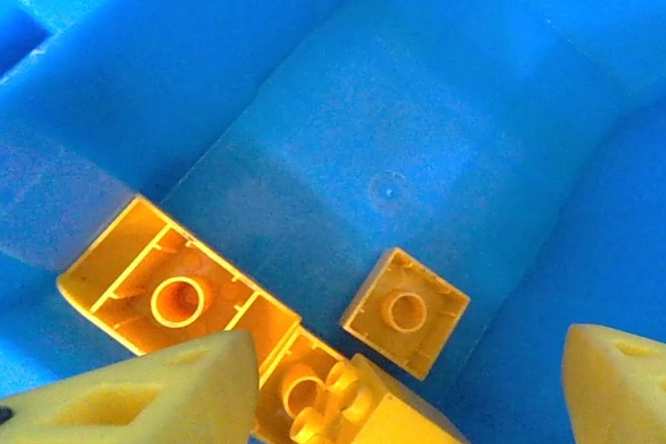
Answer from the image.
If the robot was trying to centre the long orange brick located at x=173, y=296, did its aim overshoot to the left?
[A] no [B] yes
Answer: A
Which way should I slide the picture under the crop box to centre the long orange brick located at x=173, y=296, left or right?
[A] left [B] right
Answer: B
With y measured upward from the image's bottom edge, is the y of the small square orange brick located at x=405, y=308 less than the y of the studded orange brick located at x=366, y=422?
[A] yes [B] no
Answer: B
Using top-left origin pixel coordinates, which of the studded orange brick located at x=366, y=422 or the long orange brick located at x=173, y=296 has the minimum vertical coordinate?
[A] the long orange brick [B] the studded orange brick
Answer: A
